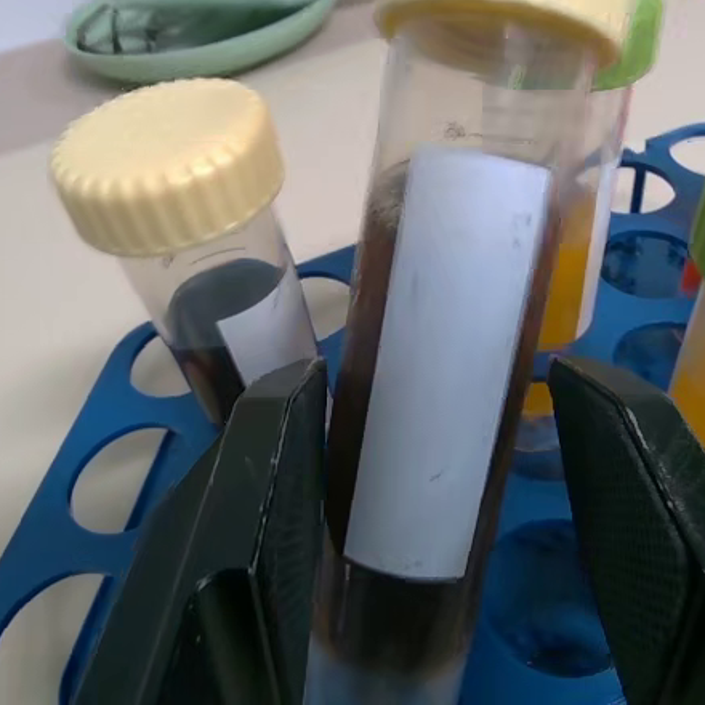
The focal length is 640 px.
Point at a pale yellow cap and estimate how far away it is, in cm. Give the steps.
Pixel: (167, 169)
Endpoints: (62, 202), (275, 131)
Size in the image = √((275 - 62)² + (202 - 131)²) = 225 px
True size ≈ 3.4 cm
Depth = focal length × true size / size in the image = 640 × 3.4 / 225 = 9.7 cm
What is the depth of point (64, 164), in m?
0.098
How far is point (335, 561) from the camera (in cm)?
9.4
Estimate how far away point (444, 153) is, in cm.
7.5
